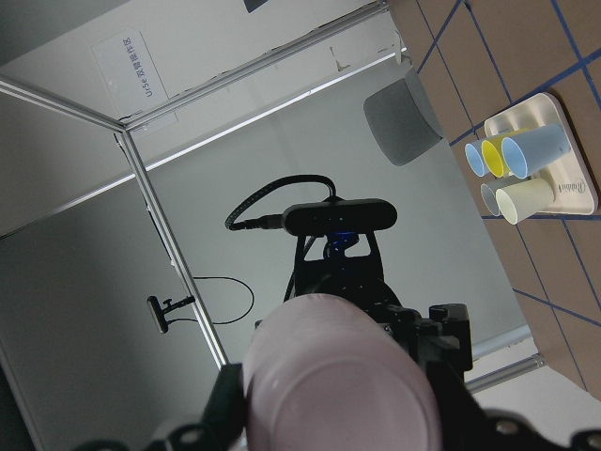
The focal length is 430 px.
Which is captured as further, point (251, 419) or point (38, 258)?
point (38, 258)

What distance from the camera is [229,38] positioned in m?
2.382

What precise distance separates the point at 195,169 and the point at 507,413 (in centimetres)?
244.0

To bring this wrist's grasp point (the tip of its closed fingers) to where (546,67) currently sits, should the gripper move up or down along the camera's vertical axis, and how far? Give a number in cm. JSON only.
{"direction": "up", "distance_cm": 30.9}

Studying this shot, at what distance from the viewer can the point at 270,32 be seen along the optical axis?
2.363 meters

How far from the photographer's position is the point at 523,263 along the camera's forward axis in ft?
3.812

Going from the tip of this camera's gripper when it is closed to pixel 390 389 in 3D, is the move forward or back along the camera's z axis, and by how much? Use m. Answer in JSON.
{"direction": "back", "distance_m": 0.029}

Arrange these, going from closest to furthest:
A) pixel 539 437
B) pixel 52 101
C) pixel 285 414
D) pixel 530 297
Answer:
pixel 539 437 → pixel 285 414 → pixel 52 101 → pixel 530 297

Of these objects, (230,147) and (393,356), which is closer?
(393,356)

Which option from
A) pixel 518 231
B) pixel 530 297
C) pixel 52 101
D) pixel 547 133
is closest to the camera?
pixel 547 133

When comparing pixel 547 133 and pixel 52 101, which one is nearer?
pixel 547 133

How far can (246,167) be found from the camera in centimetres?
240.7

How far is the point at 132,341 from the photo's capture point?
2475 mm

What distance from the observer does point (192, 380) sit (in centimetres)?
245.3

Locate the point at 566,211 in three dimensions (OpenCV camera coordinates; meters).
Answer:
(0.493, -0.021, 0.818)

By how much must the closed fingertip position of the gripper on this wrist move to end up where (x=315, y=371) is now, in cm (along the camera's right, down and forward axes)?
(-0.8, -1.5, -2.8)

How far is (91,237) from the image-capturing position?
2.478 meters

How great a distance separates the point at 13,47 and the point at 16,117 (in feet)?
1.335

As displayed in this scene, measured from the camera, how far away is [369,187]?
2351 mm

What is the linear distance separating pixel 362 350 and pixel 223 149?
2374 millimetres

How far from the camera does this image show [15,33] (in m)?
2.472

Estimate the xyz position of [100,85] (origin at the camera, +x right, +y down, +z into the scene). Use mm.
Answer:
(-1158, -773, 2448)

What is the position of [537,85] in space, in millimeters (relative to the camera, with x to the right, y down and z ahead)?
(396, -234, 740)

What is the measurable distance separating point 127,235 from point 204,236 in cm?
44.1

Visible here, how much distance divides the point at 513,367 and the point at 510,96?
0.855 m

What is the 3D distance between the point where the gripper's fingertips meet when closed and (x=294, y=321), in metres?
0.028

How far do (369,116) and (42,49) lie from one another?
190.3cm
